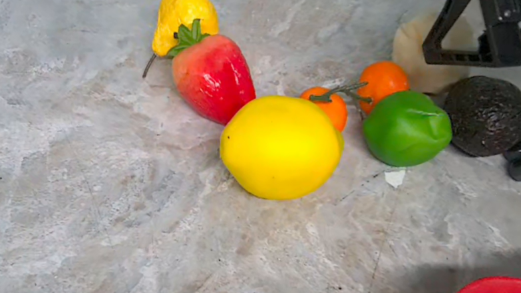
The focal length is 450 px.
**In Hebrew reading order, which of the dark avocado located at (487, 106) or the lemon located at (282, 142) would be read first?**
the dark avocado

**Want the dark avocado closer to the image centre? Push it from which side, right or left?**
right

